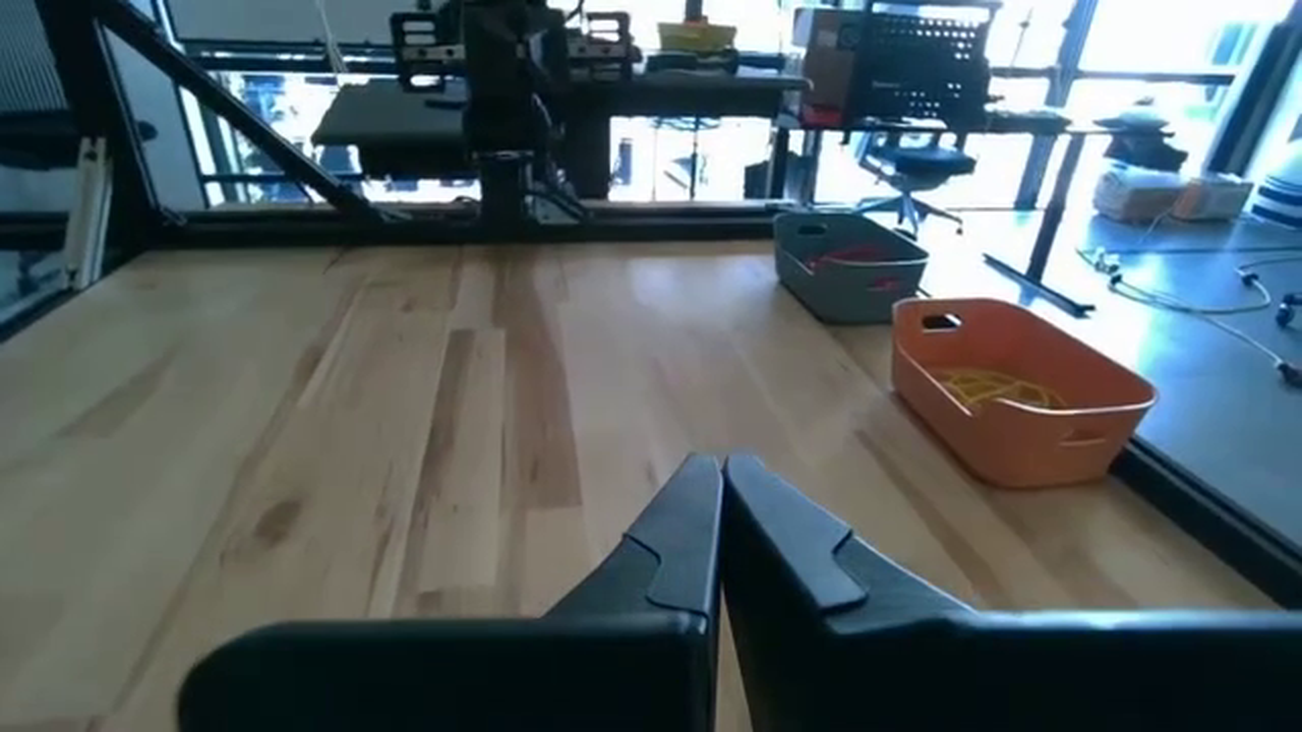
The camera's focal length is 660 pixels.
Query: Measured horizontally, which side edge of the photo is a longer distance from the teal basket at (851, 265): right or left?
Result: left
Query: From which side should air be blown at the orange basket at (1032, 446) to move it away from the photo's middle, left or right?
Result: left
